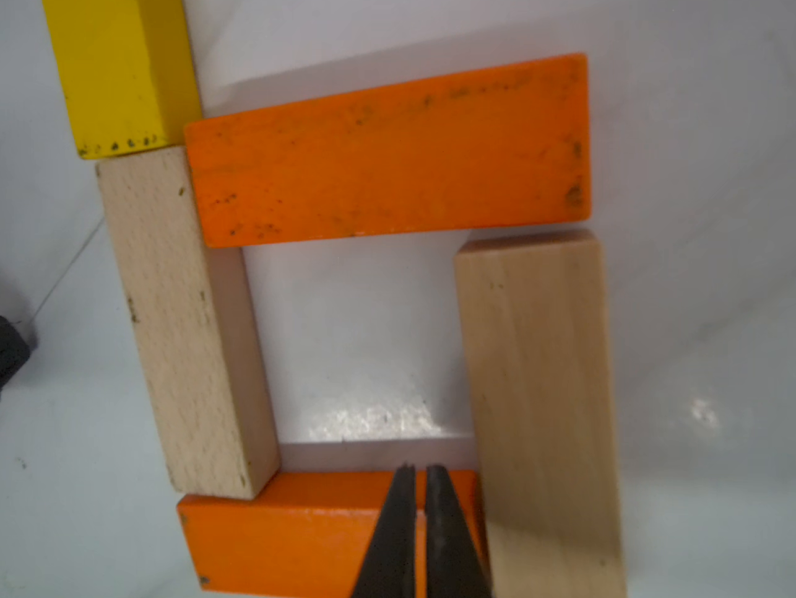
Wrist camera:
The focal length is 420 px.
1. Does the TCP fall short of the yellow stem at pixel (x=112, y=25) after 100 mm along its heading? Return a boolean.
False
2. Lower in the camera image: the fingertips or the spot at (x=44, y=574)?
The spot at (x=44, y=574)
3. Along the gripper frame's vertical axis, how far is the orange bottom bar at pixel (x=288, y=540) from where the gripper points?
Down by 29 mm
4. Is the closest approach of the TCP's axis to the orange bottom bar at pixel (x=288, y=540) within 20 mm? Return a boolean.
False
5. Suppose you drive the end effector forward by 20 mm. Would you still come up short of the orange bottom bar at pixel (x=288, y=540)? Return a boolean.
False
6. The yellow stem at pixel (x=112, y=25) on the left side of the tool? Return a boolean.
True
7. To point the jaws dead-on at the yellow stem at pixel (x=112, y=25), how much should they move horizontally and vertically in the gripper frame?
Left by 73 mm and up by 90 mm
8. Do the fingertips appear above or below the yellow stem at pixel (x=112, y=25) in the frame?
Below
